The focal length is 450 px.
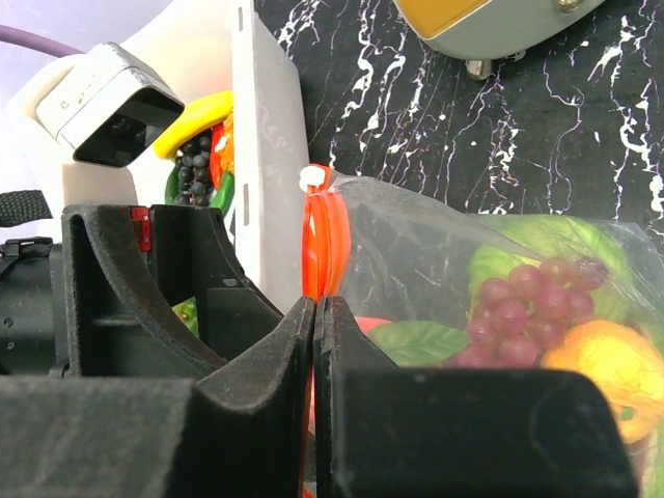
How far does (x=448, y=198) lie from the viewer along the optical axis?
0.41m

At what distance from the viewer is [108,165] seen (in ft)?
0.64

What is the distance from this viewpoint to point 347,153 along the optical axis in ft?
1.64

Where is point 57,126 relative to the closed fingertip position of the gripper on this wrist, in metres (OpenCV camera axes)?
(-0.099, -0.065, 0.022)

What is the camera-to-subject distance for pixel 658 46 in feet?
1.17

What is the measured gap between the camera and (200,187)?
58.0 cm

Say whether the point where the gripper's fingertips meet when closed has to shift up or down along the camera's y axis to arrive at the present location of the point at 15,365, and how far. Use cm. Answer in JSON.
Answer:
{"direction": "down", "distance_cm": 2.8}

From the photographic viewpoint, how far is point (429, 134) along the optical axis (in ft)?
1.48

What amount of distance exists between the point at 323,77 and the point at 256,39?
13.5cm

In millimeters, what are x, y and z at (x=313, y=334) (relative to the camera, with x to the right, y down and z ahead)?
(-5, 24, 125)

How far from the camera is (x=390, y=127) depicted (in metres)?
0.48

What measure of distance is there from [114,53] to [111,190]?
5.5cm

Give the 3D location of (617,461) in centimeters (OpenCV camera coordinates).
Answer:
(1.9, 1.4, 2.9)

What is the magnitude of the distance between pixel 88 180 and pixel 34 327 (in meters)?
0.06

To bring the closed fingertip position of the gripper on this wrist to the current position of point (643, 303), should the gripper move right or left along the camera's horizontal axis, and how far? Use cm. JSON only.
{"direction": "right", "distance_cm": 21.8}

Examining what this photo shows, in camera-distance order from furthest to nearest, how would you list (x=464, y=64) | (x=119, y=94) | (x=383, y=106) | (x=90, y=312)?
(x=383, y=106) → (x=464, y=64) → (x=119, y=94) → (x=90, y=312)

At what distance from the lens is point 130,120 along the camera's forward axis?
182 mm

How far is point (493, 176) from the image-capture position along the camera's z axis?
1.306ft

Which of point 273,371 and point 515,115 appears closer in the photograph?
point 273,371

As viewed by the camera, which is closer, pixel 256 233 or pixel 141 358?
pixel 141 358

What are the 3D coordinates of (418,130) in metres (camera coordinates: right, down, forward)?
(0.089, -0.121, 0.457)

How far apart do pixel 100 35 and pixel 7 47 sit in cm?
13.5

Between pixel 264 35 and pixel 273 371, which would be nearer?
pixel 273 371

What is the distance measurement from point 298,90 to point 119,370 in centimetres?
46.3

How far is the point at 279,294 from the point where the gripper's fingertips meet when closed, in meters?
0.20

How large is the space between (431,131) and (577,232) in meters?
0.18

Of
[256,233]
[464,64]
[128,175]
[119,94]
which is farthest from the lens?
[464,64]
